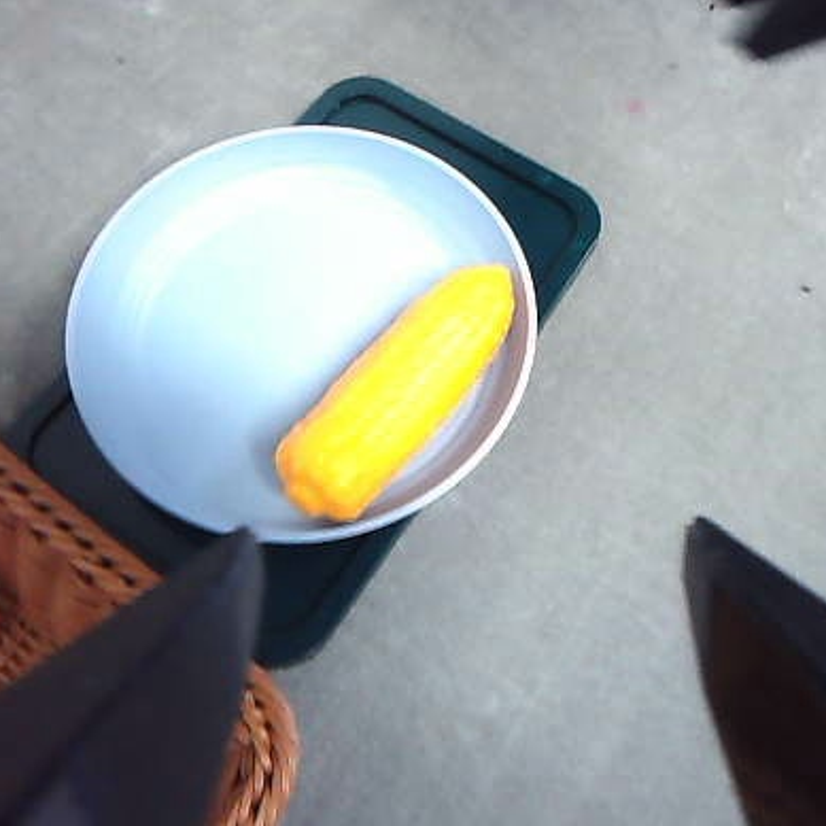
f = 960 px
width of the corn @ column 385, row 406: 5 centimeters
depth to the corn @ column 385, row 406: 40 centimeters
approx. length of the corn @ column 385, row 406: 14 centimeters
